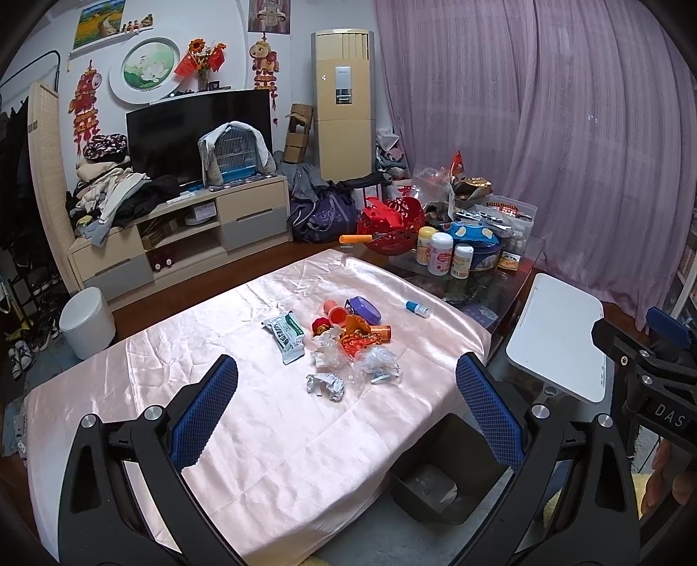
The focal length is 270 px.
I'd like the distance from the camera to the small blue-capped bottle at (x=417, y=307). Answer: It's 0.548m away.
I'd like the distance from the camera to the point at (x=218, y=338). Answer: It's 0.489m away.
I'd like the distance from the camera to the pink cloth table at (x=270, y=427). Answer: It's 0.335m away.
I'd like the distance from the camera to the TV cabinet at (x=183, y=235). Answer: It's 1.387m away.
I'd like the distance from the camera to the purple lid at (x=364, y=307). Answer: It's 0.495m away.
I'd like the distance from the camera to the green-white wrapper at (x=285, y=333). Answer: It's 0.490m away.
